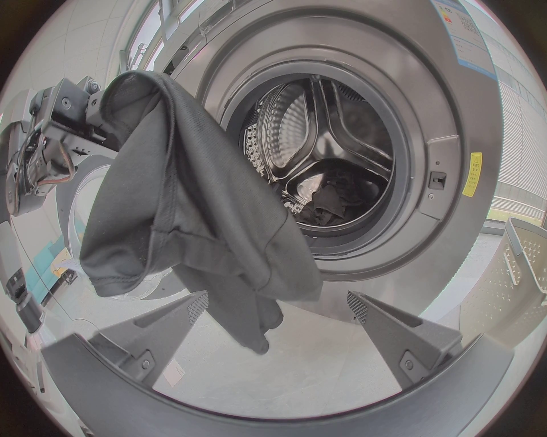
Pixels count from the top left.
**Question:** The surface at (310, 120) and the surface at (301, 197): which is further from the camera?
**Answer:** the surface at (301, 197)

**Question:** More than 900 mm between the camera and the surface at (285, 312)?
**Answer:** no

**Question:** between the surface at (407, 256) and the surface at (219, 337) which is further from camera
**Answer:** the surface at (219, 337)

**Question:** I want to know how far the surface at (290, 90) is from the surface at (285, 312).
**Answer:** 748 mm

**Question:** Need depth of the surface at (203, 337) from the camera.
**Answer:** 425 mm

**Question:** Estimate how far from the lens the surface at (290, 90) is.
**Answer:** 381 mm

